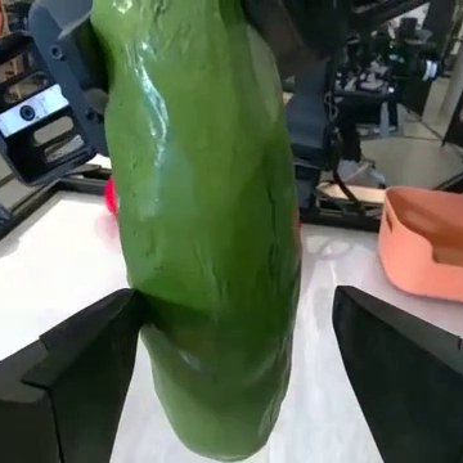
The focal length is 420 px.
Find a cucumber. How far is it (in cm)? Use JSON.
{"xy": [196, 127], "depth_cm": 8.4}
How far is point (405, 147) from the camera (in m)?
3.557
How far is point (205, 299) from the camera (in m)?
0.096
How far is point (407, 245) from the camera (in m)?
0.436
